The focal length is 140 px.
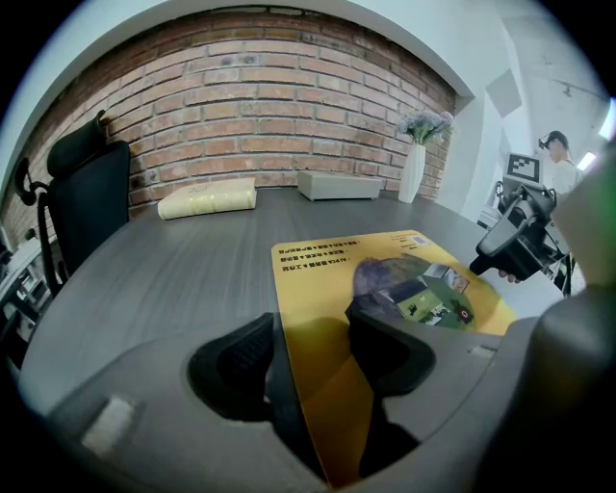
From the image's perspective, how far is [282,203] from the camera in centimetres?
35.3

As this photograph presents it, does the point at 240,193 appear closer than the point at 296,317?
No

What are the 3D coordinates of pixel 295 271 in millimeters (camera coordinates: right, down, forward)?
(-17, 32, 159)

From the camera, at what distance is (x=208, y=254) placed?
17.2 cm

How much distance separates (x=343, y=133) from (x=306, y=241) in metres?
0.478

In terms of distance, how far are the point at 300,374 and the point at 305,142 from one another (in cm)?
56.3

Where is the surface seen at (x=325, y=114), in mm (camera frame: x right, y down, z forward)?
(52, -440, 399)

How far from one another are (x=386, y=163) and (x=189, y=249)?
2.397ft

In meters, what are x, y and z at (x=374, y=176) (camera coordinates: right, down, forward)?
(0.282, -0.289, 0.573)

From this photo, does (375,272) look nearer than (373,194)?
Yes

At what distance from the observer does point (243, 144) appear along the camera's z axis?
39.1 centimetres

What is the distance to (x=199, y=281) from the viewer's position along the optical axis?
0.134 m

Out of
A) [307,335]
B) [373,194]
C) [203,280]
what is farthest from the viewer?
[373,194]

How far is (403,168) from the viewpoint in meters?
0.437

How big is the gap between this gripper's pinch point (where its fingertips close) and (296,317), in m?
0.022

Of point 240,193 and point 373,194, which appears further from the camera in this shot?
point 373,194

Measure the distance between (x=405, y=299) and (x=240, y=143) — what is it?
22.05 inches

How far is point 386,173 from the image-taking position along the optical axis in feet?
1.896

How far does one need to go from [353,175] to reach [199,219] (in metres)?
0.437

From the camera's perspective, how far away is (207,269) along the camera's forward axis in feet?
0.496

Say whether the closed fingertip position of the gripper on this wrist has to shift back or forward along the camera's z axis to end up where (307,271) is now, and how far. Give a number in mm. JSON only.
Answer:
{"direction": "forward", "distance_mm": 50}

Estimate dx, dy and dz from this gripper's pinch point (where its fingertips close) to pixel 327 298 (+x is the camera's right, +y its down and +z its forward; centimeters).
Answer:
(0.8, -0.1, 2.2)

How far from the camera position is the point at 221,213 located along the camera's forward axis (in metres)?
0.287

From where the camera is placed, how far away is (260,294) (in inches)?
5.19

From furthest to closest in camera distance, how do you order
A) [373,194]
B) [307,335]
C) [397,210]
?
[373,194] → [397,210] → [307,335]

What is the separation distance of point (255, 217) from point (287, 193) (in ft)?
0.652

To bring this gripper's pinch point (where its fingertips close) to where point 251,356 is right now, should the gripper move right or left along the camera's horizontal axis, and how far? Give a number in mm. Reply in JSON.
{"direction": "left", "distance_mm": 40}
